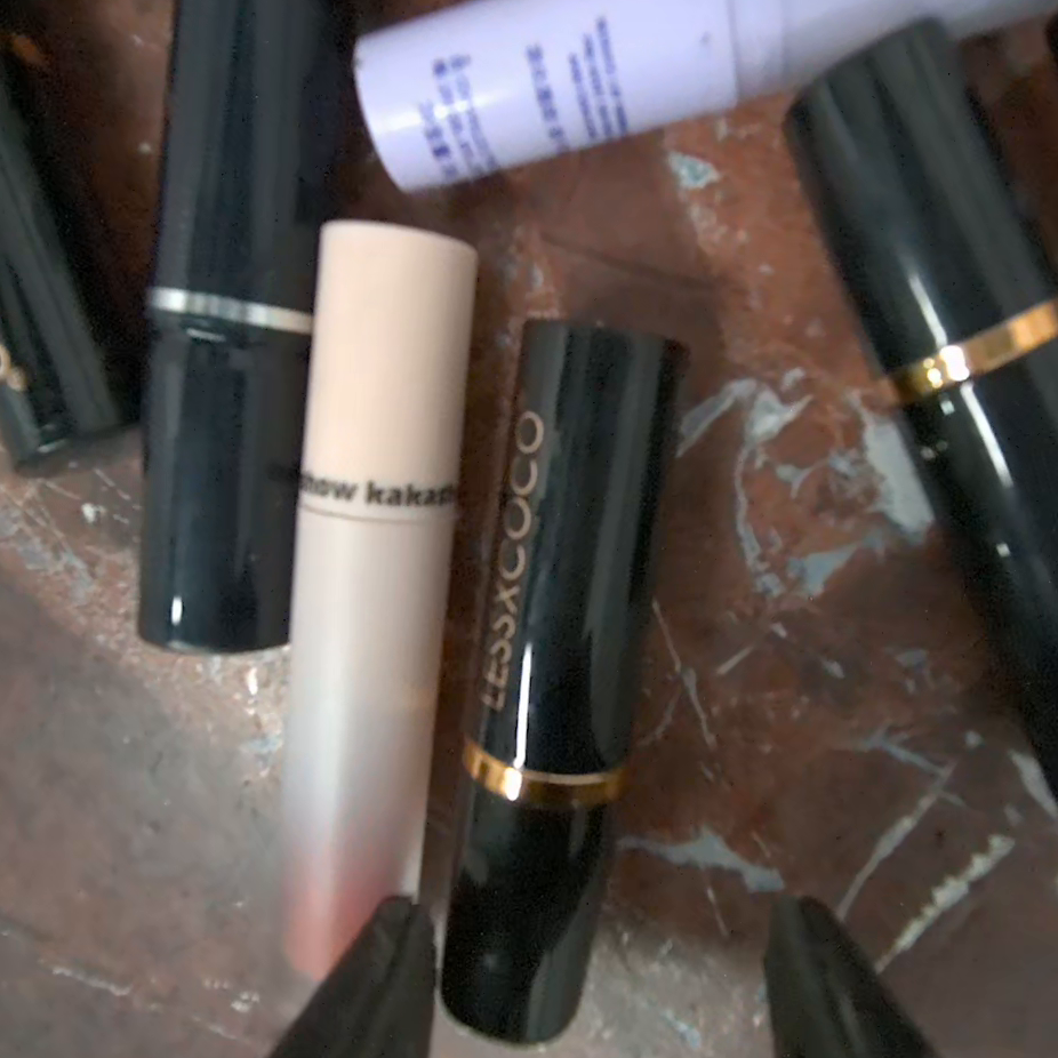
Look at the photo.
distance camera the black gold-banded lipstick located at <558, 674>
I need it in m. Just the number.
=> 0.086
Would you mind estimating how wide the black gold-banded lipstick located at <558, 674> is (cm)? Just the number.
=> 1.8
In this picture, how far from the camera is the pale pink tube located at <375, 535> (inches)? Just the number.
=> 3.5
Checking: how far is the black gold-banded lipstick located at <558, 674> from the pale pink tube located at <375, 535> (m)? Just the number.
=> 0.026
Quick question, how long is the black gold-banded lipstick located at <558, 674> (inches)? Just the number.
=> 3.1
